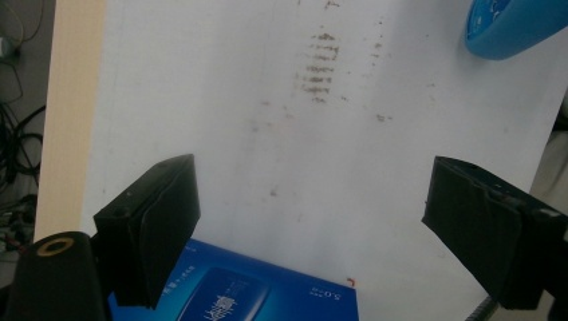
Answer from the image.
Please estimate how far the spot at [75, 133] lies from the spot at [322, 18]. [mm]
Somewhere around 354 mm.
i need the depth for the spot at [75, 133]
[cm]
It's roughly 39.2 cm from the lens.
